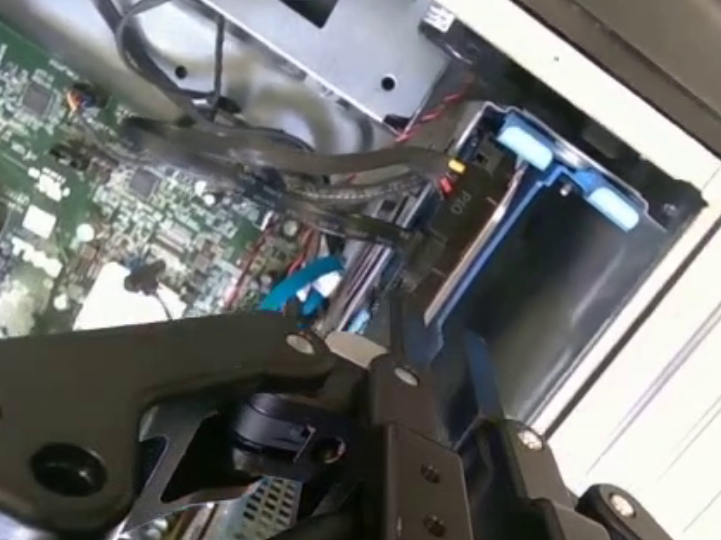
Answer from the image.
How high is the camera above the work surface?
~35.5 cm

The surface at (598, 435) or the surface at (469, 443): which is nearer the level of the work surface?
the surface at (598, 435)

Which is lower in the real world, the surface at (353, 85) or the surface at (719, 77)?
the surface at (353, 85)

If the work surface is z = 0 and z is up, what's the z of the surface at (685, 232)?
~16.2 cm

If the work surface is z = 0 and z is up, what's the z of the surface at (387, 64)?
~9.2 cm

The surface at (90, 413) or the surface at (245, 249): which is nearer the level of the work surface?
the surface at (245, 249)

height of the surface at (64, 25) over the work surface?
~0.0 cm

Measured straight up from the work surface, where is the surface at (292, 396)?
~25.7 cm

